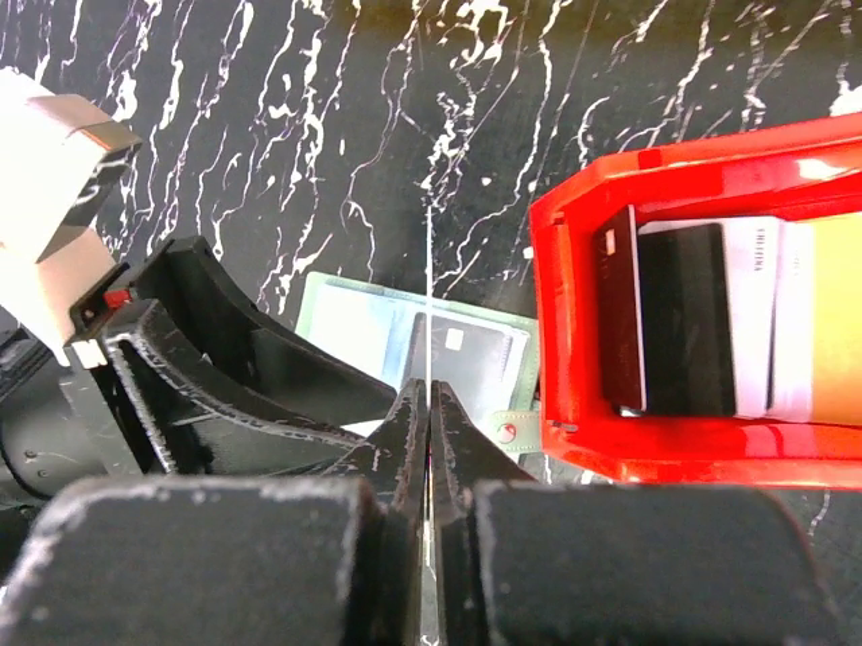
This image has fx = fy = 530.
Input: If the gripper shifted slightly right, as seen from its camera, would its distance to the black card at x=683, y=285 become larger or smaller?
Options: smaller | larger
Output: smaller
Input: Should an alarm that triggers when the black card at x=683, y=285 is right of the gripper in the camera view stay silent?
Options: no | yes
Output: no
